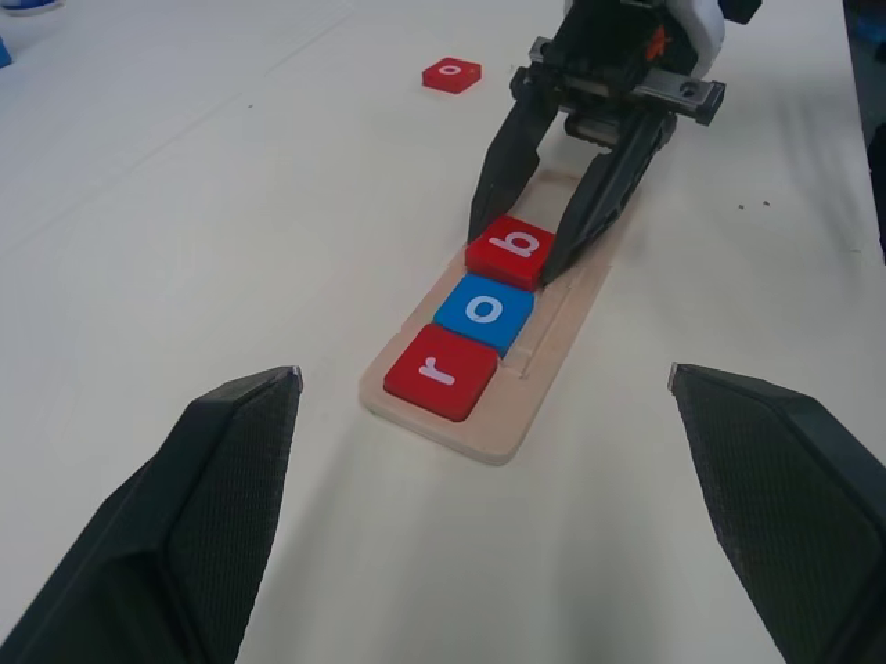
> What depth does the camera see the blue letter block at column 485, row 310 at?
22 centimeters
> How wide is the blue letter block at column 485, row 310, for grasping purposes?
3 centimeters
